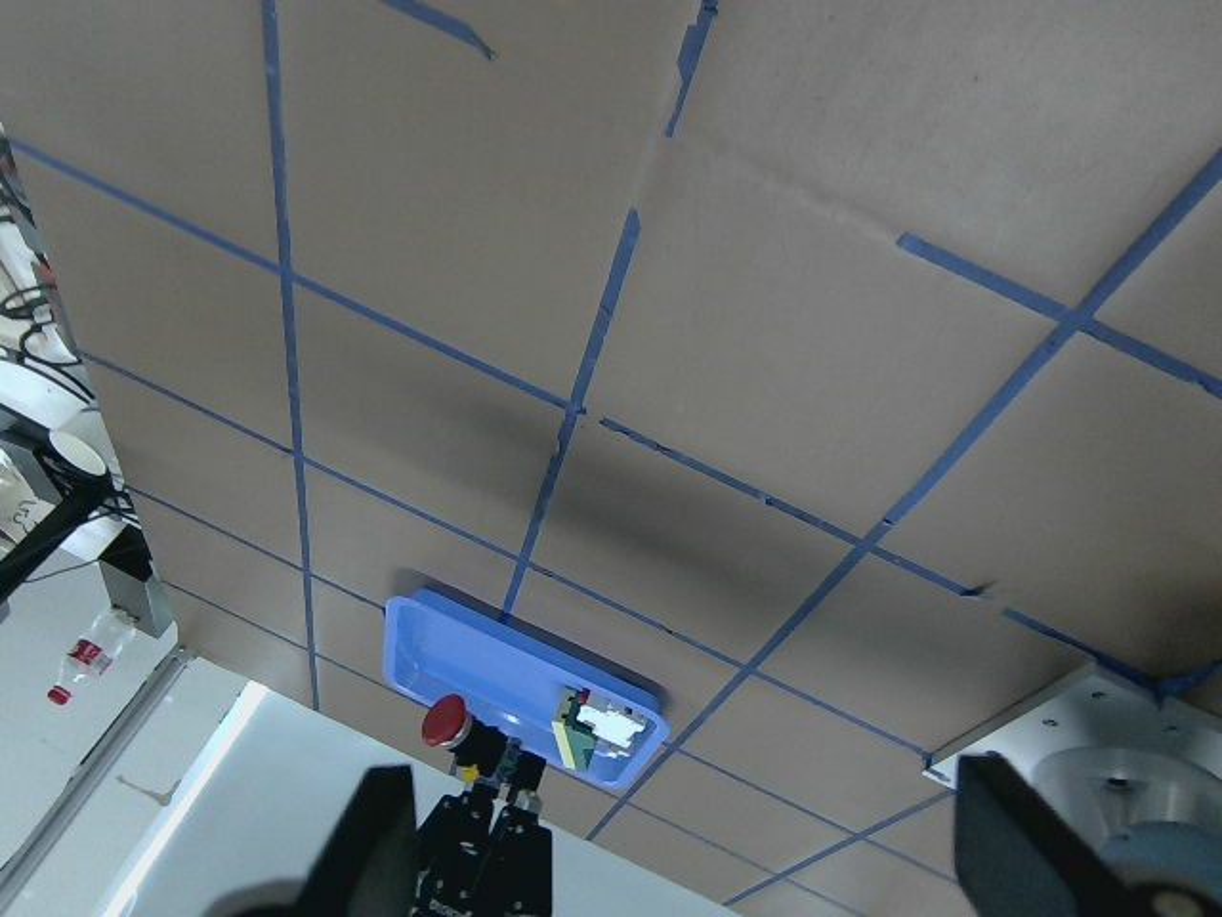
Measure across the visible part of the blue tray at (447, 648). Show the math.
Real size ≈ 33.3 cm
Edge pixels: (386, 625), (652, 753)
Apparent size = √((652 - 386)² + (753 - 625)²) = 295 px
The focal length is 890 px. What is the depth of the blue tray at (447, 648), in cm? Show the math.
Distance = focal length × real size / apparent size = 890 × 33.3 / 295 = 100.5 cm
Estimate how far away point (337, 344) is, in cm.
71.0
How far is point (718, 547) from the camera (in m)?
0.723
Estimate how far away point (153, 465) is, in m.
0.980
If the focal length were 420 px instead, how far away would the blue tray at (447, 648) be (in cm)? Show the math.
Distance = focal length × real size / apparent size = 420 × 33.3 / 295 = 47.4 cm
